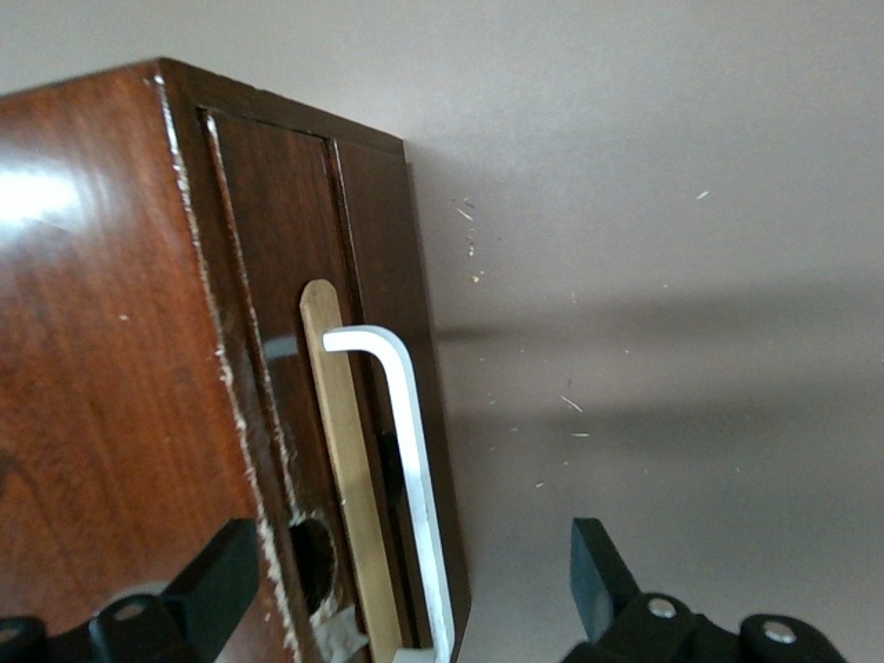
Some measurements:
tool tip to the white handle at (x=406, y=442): 49 mm
